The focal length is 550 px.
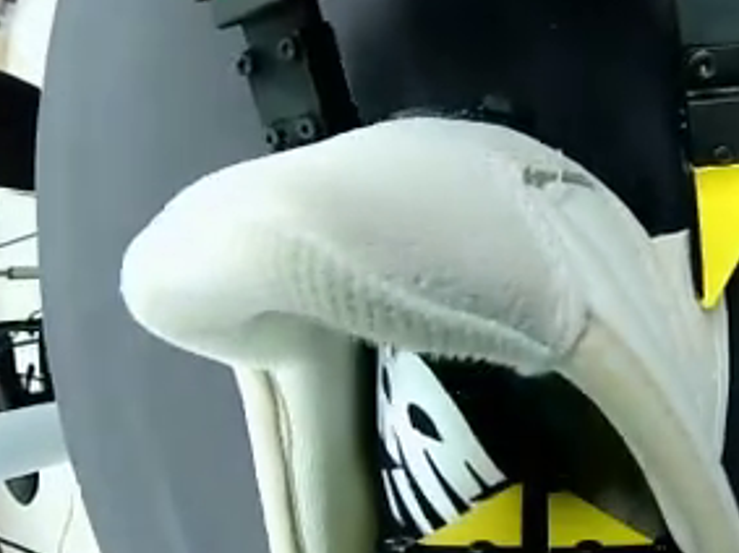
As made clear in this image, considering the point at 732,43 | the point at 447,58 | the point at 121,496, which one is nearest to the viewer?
the point at 732,43

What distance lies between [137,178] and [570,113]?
0.702 ft

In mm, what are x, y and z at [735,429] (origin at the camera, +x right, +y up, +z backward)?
(94, -41, -117)

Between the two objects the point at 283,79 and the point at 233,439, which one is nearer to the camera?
the point at 283,79

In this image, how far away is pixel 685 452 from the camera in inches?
2.47

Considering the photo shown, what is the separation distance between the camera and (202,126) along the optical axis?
230 mm

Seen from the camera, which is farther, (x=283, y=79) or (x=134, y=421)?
(x=134, y=421)

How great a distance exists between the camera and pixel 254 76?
13.0 centimetres

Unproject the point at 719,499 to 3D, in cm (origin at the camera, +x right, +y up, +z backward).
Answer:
(4.9, -3.4, -6.4)

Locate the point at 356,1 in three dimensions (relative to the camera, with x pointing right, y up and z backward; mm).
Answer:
(-10, 98, -182)

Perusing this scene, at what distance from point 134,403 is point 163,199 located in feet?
0.35

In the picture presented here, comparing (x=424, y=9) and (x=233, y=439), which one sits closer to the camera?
(x=424, y=9)

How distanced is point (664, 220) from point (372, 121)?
0.10 metres

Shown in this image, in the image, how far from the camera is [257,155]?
0.21 meters

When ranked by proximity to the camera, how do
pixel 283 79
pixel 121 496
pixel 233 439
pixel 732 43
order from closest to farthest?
1. pixel 732 43
2. pixel 283 79
3. pixel 233 439
4. pixel 121 496

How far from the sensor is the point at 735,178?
8.4 centimetres

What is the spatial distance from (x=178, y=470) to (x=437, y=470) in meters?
0.19

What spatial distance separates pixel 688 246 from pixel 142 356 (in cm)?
24.9

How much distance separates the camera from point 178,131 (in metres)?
0.24

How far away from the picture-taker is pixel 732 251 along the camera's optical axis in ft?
0.30

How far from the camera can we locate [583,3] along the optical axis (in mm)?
136

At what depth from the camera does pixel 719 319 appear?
10.7cm
